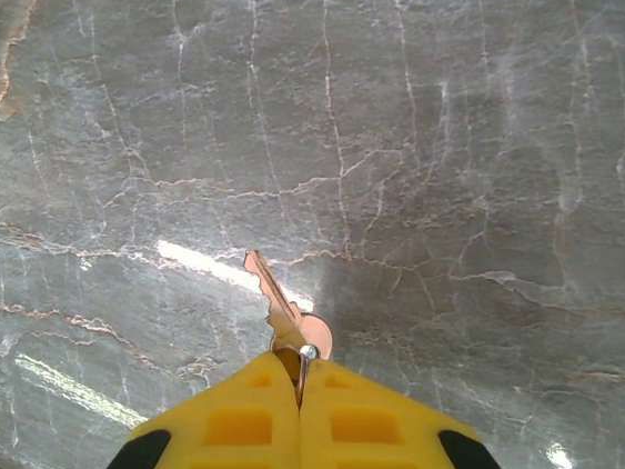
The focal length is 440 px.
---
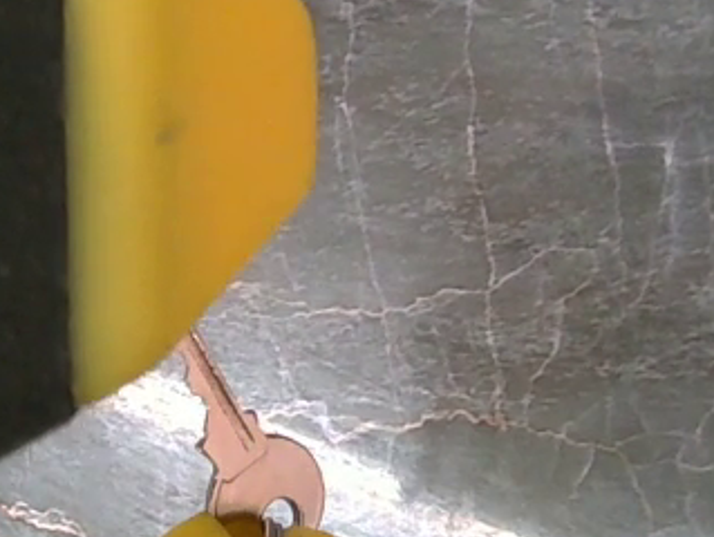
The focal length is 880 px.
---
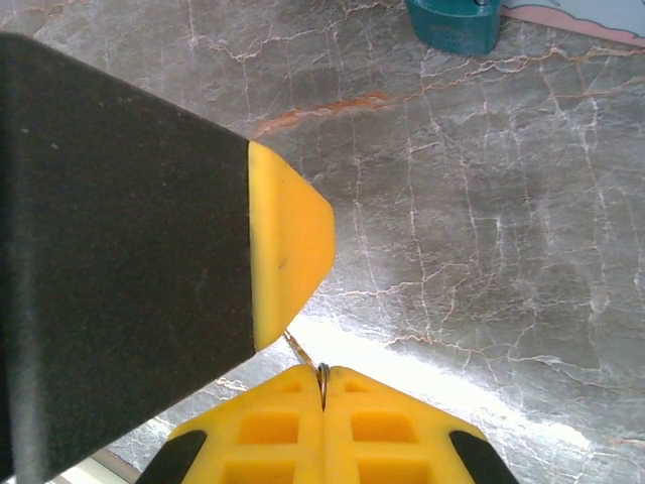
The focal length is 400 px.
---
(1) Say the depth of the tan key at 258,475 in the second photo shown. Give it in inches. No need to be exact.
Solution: Its depth is about 4 inches.
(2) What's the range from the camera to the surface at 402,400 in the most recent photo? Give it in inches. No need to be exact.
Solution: I'd estimate 3 inches.
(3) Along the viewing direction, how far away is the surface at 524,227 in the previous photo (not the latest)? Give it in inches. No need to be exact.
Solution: Close to 5 inches.
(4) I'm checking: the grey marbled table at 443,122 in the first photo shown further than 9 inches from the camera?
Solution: No
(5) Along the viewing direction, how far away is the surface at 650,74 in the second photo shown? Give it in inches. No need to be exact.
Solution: 5 inches.
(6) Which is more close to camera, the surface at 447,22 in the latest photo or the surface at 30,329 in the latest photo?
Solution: I'd say the surface at 30,329 in the latest photo.
